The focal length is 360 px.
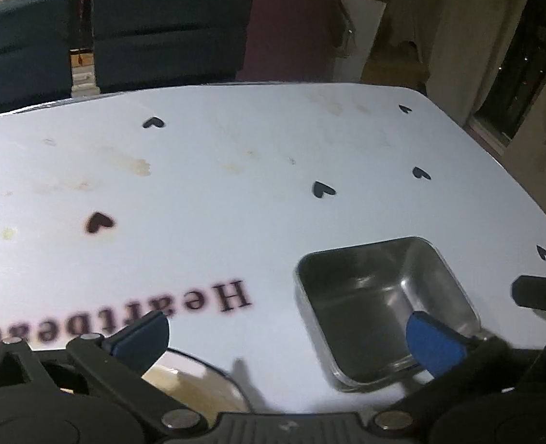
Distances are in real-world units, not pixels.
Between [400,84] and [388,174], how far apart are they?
2523 millimetres

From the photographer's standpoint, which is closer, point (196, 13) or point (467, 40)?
point (196, 13)

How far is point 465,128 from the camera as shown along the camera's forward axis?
2442 millimetres

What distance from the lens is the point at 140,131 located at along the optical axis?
1.350 ft

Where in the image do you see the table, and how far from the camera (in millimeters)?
(240, 177), 382 millimeters

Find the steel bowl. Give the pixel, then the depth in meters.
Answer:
(385,308), 0.298 meters

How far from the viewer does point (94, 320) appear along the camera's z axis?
24.4 cm

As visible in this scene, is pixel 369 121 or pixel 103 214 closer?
pixel 103 214

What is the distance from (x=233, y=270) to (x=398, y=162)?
287 mm

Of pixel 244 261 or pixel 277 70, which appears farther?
pixel 277 70

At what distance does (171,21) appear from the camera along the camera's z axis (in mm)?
714

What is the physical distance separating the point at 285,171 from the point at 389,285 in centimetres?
17.1

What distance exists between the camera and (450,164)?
1.607ft

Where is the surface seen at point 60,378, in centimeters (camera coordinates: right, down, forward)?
(-6.0, 4.3, 8.1)

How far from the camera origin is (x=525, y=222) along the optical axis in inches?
17.08

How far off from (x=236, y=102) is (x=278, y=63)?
59.38 inches

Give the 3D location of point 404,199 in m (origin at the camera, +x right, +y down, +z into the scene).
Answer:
(0.156, -0.027, 0.408)

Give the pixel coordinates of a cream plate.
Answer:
[192, 385]

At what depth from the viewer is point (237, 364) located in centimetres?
24.4

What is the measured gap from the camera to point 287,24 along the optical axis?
1683 mm
